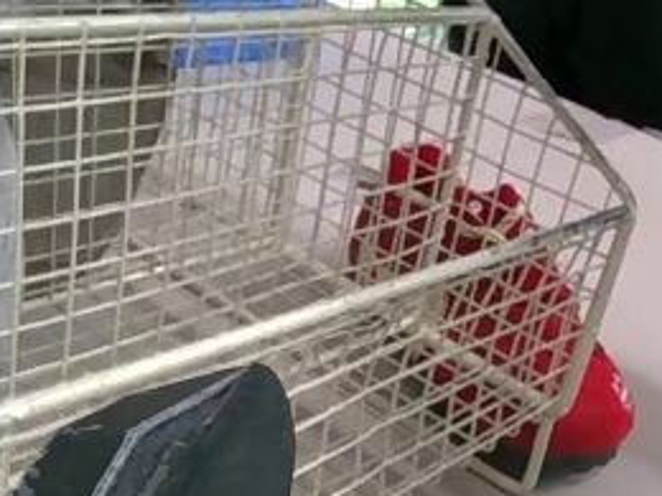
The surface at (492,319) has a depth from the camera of 350 mm.
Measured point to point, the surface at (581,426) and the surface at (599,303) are 60 mm apart.
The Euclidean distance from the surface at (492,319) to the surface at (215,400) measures 274 mm.
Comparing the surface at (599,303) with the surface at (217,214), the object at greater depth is the surface at (217,214).
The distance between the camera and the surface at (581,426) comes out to 338 mm.
